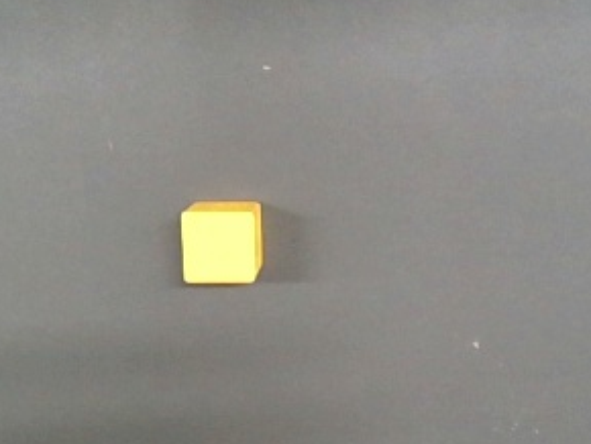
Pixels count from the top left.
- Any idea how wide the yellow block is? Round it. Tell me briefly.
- 5 cm, roughly.
